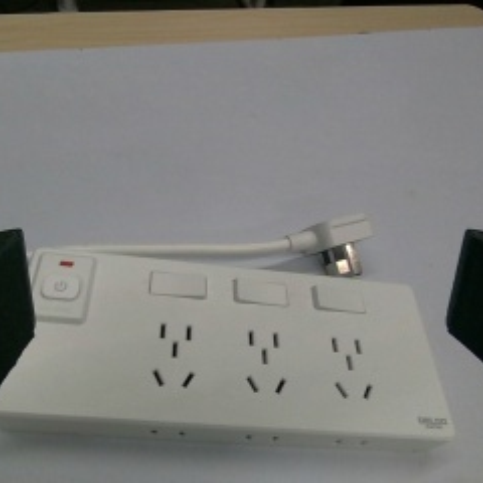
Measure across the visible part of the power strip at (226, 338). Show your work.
Actual size ≈ 8.7 cm
Endpoints: (220, 442), (231, 267)
Size in the image = sqrt((231 - 220)^2 + (442 - 267)^2) = 175 px
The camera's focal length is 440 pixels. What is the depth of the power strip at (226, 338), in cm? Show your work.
Depth = focal length * actual size / size in the image = 440 * 8.7 / 175 = 21.9 cm
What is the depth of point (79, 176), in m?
0.29
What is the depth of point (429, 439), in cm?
20.5
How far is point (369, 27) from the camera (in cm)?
53.2
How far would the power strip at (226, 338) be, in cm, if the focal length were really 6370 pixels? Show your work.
Depth = focal length * actual size / size in the image = 6370 * 8.7 / 175 = 316.7 cm
